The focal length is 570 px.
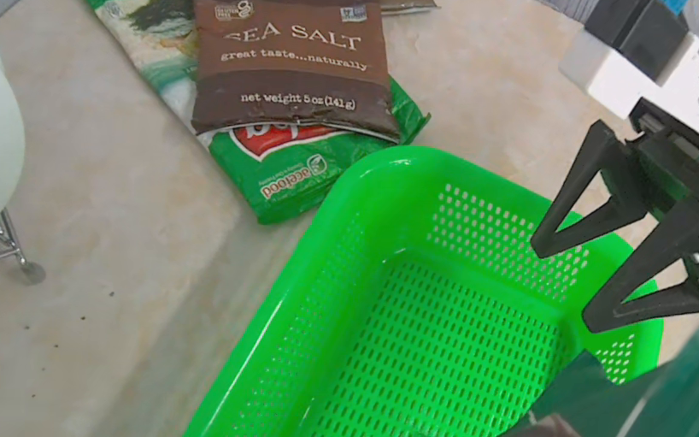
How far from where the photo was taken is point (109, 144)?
0.556 m

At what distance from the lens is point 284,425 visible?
1.442ft

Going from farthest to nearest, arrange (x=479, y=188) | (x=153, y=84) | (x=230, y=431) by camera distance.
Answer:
(x=153, y=84) > (x=479, y=188) > (x=230, y=431)

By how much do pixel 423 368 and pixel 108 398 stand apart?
0.706 feet

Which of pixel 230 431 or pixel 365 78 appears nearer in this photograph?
pixel 230 431

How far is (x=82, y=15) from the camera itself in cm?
61.6

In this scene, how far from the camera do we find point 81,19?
0.614 meters

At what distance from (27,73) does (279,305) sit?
32.5cm

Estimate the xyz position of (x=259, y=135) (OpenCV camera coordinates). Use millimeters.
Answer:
(-66, -63, 532)

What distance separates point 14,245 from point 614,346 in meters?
0.436

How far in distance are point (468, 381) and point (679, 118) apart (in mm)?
289

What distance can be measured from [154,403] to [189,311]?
65 mm

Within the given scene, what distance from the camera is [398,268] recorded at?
0.503m

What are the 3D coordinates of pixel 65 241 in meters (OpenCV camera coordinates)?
(-0.196, 0.018, 0.516)

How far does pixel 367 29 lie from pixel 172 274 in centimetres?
27.5

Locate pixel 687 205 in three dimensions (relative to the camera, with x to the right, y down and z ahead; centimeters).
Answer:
(15.3, -0.6, 23.2)

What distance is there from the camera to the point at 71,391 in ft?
1.526

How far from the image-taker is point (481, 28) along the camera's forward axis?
63.8cm

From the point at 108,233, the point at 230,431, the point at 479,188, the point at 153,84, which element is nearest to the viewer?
the point at 230,431

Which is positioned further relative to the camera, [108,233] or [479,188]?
[108,233]

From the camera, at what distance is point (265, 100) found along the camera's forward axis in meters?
0.533

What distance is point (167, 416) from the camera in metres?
0.455

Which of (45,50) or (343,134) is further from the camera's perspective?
(45,50)
